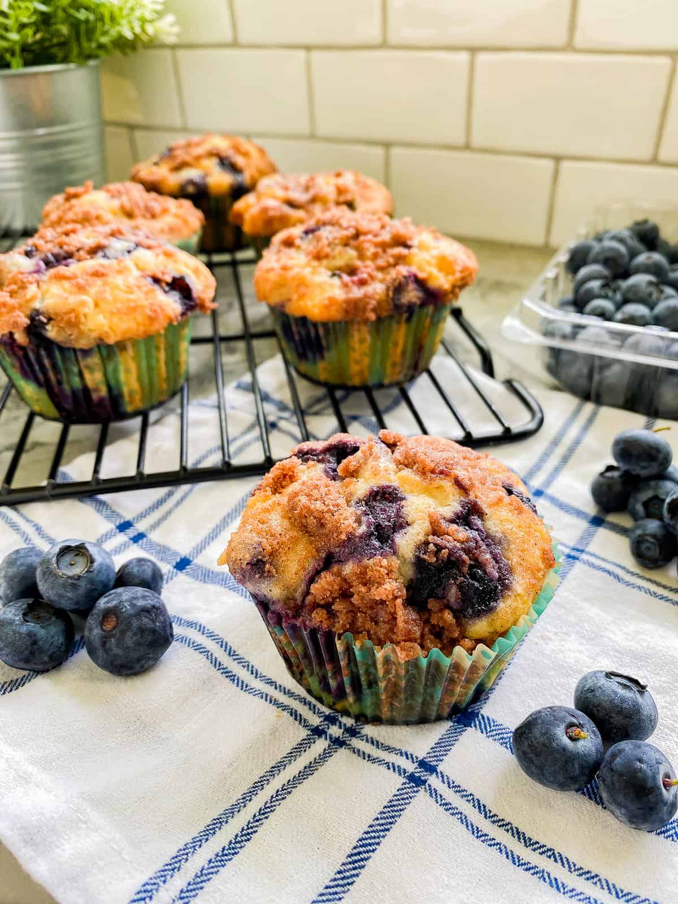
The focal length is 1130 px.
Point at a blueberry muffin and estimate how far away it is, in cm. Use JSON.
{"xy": [392, 572], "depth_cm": 23.1}
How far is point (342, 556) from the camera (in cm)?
23.5
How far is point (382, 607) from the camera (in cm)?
22.8
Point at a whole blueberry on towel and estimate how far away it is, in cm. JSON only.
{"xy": [559, 748], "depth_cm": 22.5}
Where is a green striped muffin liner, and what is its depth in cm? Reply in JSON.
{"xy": [392, 676], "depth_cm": 23.2}
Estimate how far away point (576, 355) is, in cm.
34.5
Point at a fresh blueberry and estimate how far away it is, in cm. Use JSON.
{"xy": [127, 630], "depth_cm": 24.9}
